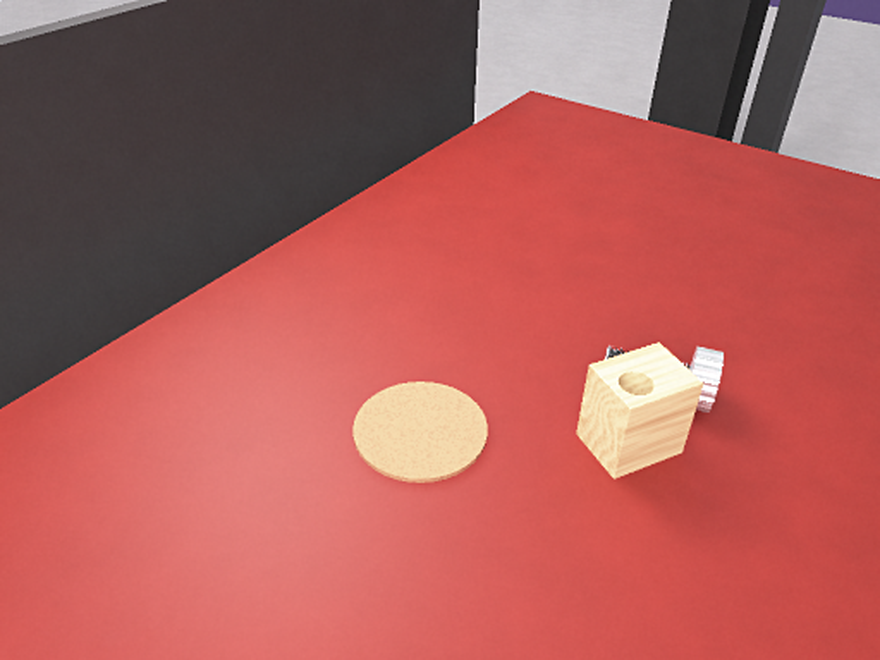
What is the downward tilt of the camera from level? 38°
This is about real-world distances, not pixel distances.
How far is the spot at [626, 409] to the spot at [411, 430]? 159 mm
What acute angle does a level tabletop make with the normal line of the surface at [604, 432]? 0°
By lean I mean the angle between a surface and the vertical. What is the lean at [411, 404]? 90°
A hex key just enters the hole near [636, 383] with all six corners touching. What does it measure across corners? 24 mm
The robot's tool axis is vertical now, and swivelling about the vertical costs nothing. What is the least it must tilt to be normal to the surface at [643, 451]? 90°
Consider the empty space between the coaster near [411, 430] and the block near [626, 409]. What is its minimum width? 67 mm
